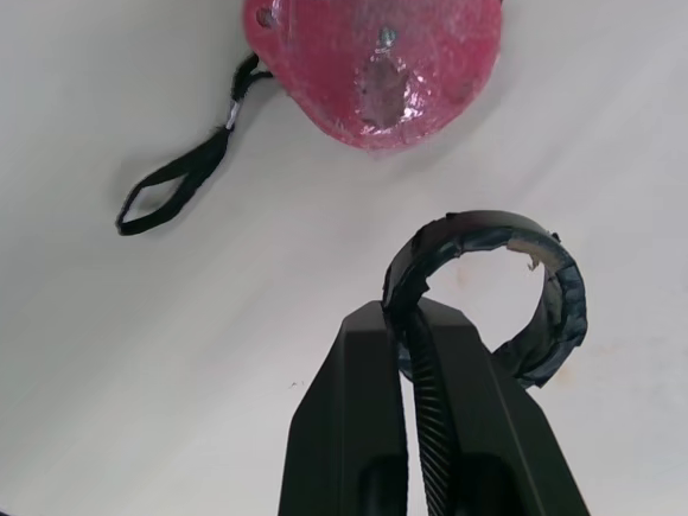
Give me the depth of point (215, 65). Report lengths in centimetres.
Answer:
I'd say 13.8 centimetres.
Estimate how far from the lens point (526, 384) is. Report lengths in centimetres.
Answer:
Depth: 9.6 centimetres.
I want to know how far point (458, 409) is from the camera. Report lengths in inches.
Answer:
Roughly 2.5 inches.
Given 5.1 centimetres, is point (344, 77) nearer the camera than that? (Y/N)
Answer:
N
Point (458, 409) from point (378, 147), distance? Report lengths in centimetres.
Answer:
About 8.3 centimetres apart.
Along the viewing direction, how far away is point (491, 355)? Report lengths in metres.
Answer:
The depth is 0.073 metres.
